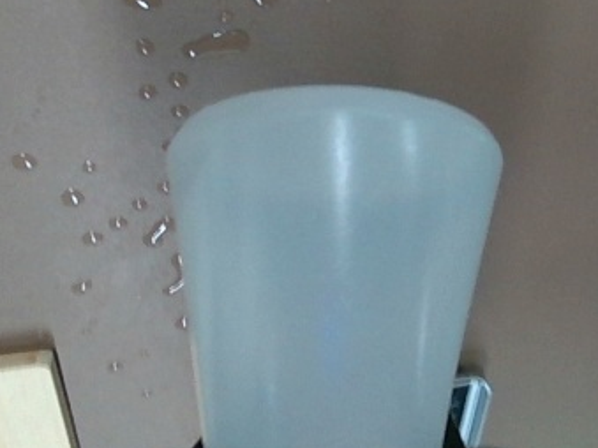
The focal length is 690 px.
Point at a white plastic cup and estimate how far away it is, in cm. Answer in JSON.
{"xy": [332, 205], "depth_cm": 11.7}
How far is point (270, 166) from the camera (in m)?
0.12
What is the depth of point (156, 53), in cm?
33.4
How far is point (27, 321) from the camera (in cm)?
40.0
